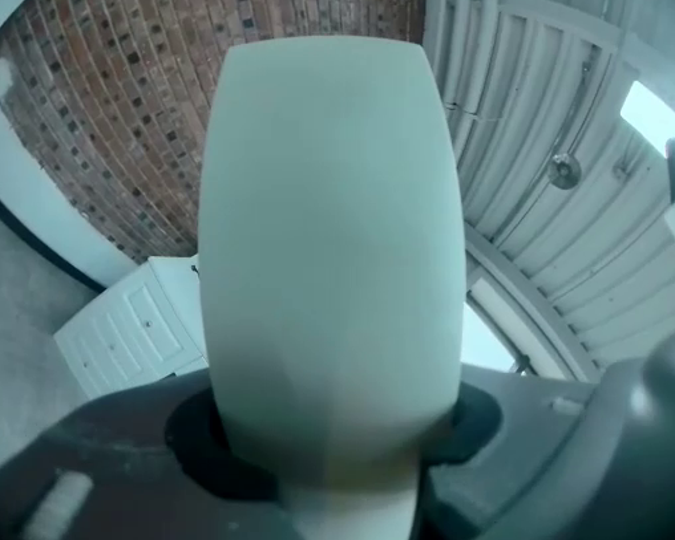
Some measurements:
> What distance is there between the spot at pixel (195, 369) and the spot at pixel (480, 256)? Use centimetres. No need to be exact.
215 centimetres
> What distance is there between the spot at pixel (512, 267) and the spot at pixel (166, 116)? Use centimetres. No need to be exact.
258 centimetres
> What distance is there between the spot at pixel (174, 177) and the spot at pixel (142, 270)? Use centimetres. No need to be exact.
49 centimetres
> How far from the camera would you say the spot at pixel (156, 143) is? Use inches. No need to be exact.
22 inches
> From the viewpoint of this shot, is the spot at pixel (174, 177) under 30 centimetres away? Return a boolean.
false
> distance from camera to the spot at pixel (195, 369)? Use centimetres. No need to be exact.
58 centimetres
